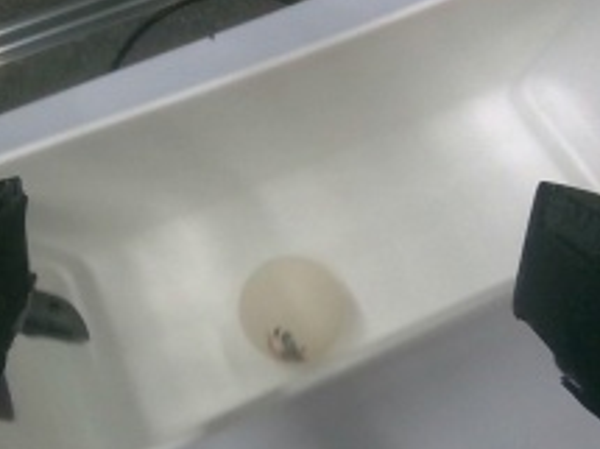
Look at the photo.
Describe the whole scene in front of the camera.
A long white tray or basin stretches diagonally across the view, resting on a pale surface. Inside it, near the lower edge, is a round cream-coloured item with a small dark and reddish mark on it. Dark gripper parts show at the left and right edges, and a dark area with a black cable is visible at the top left.
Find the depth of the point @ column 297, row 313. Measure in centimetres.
26.1
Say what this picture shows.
It shows a slightly blurry view between dark gripper fingers of a white tray holding a round cream-coloured item.
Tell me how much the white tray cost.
I can't tell its price from the photo.
